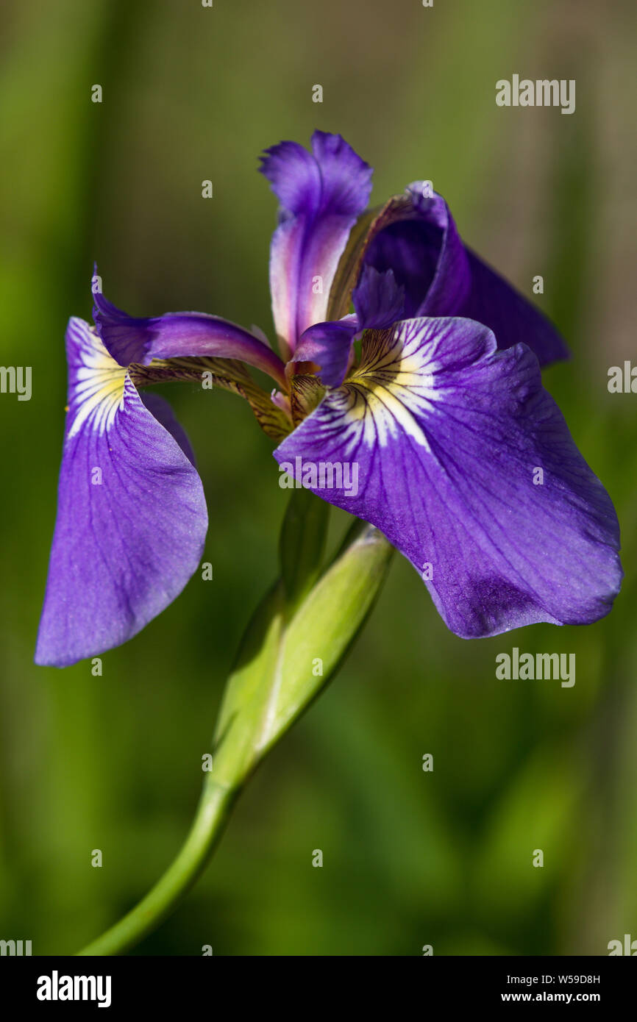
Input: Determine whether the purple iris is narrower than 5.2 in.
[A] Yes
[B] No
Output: [A] Yes
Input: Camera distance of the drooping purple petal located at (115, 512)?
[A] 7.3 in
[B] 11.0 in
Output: [A] 7.3 in
